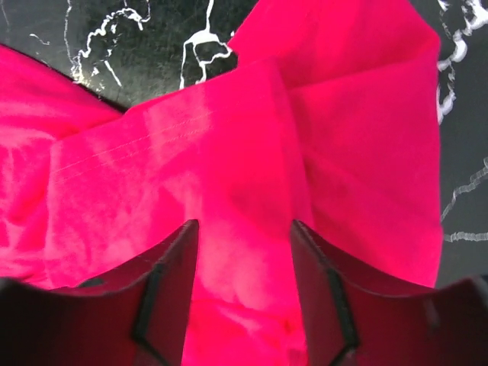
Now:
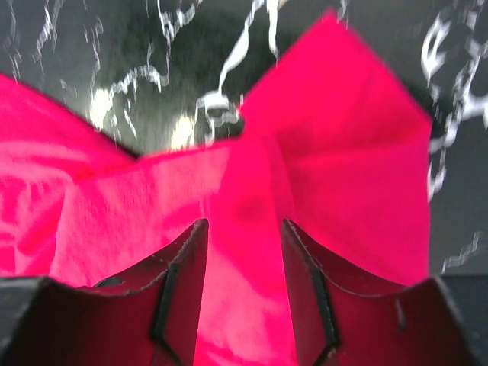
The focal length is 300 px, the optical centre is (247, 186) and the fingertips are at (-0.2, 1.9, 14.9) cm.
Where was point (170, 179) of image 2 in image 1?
[163, 126]
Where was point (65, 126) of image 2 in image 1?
[39, 81]
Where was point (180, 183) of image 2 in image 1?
[174, 128]
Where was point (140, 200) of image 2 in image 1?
[133, 153]
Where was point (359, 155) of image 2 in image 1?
[364, 78]
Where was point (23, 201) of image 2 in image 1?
[7, 171]
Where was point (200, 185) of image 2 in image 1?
[196, 127]
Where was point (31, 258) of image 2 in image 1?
[24, 228]
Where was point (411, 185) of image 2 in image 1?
[420, 107]
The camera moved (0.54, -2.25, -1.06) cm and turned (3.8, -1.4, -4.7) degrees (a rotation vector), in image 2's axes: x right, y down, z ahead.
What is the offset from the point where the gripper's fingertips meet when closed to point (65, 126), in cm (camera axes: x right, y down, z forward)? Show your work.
In image 1: (39, 81)
Lens distortion: small
Without the rotation = (39, 81) rotated by (-3.8, 1.4, 4.7) degrees = (62, 89)
Disparity in y = 89 - 126 = -37 px
Pixels from centre = 89 - 186 = -97 px
Depth = (focal length · move down - pixels from centre · move ahead) / disparity = (300 · (-2.25) - (-97) · (-1.06)) / (-37) = (-675 - 102.82) / (-37) = -777.82 / (-37) = 21.0 cm
Right of the camera ≈ -12.9 cm
Down from the camera ≈ -4.2 cm
From the fingertips = (right, down, depth) - fingertips = (-12.9, -4.2, 21.0) - (-0.2, 1.9, 14.9) = (-12.7, -6.1, 6.1) cm
Would the fingertips close on that exact spot? no
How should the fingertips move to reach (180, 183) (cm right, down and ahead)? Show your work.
In image 1: (174, 128)
Lens distortion: small
Without the rotation = (174, 128) rotated by (-3.8, 1.4, 4.7) degrees = (187, 143)
Disparity in y = 143 - 183 = -40 px
Pixels from centre = 143 - 186 = -43 px
Depth = (focal length · move down - pixels from centre · move ahead) / disparity = (300 · (-2.25) - (-43) · (-1.06)) / (-40) = (-675 - 45.58) / (-40) = -720.58 / (-40) = 18.0 cm
Right of the camera = (x - centre x) · depth / focal length = (180 - 247) · 18.0 / 300 = -4.0 cm
Down from the camera = (y - centre y) · depth / focal length = (183 - 186) · 18.0 / 300 = -0.2 cm
From the fingertips = (right, down, depth) - fingertips = (-4.0, -0.2, 18.0) - (-0.2, 1.9, 14.9) = (-3.8, -2.1, 3.1) cm
Would the fingertips close on that exact spot? no
